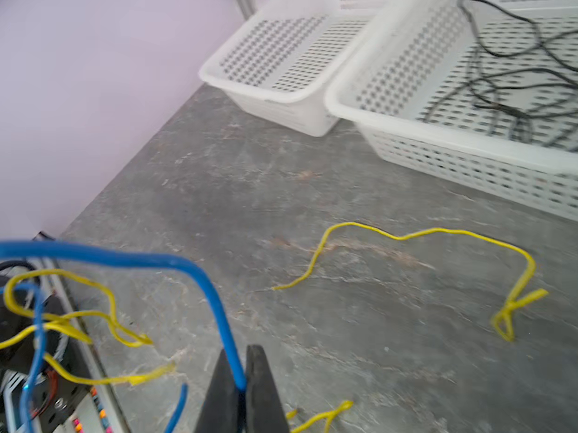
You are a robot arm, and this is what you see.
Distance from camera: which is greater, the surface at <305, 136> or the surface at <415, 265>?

surface at <305, 136>

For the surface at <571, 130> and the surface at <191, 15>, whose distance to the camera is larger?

surface at <191, 15>

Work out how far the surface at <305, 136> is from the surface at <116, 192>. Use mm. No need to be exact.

397

